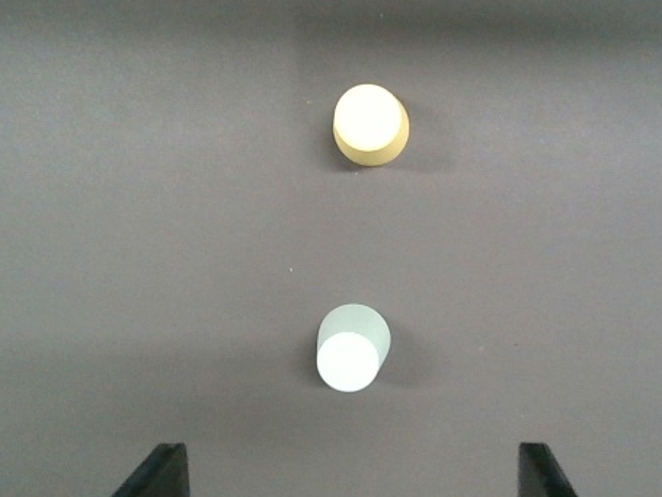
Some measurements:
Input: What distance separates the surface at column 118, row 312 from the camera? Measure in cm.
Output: The depth is 62.1 cm.
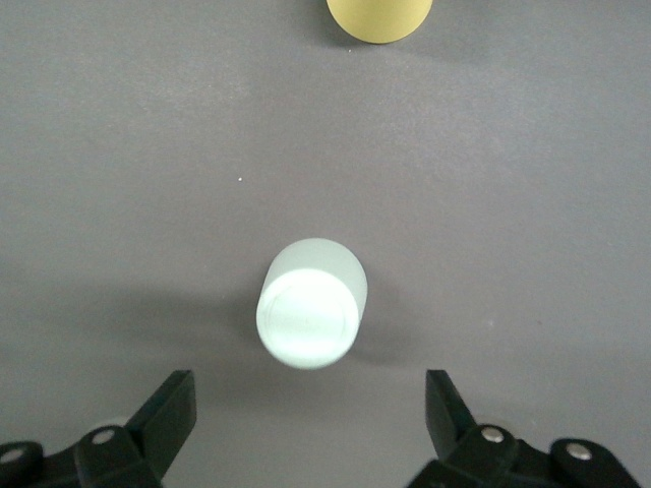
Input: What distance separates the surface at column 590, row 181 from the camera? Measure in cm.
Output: The depth is 28.6 cm.
